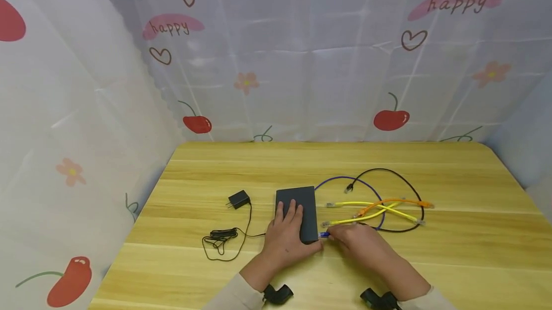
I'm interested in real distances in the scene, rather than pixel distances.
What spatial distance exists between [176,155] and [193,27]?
0.441m

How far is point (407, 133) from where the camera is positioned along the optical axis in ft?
2.444

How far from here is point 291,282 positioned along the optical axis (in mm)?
485

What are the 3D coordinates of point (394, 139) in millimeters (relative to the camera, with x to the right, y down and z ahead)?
(373, -54, 764)

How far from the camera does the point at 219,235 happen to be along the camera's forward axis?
0.573 meters

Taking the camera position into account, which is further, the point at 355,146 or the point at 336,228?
the point at 355,146

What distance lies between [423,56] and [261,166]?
1.698 feet

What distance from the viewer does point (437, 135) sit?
74.4 cm

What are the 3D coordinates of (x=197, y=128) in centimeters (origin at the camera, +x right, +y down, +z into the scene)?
(-26.7, -9.9, 79.7)

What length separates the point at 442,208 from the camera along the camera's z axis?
58.9 centimetres

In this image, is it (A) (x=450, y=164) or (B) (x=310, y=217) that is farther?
(A) (x=450, y=164)

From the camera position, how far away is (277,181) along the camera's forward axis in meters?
0.691

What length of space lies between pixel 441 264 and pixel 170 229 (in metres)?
0.618

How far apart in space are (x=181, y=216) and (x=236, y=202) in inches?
5.96

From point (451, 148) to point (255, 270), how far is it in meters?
0.682

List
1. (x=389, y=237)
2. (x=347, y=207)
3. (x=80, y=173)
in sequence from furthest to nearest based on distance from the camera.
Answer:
(x=347, y=207) > (x=389, y=237) > (x=80, y=173)

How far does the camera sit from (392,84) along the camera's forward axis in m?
0.632

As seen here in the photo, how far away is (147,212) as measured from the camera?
0.638m

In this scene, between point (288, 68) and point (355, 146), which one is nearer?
point (288, 68)

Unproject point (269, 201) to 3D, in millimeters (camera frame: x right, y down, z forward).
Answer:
(-19, 142, 640)

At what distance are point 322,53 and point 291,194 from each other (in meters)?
0.397

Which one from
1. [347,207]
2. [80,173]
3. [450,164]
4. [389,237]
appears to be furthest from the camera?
[450,164]

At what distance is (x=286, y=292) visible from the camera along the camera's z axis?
0.461 metres
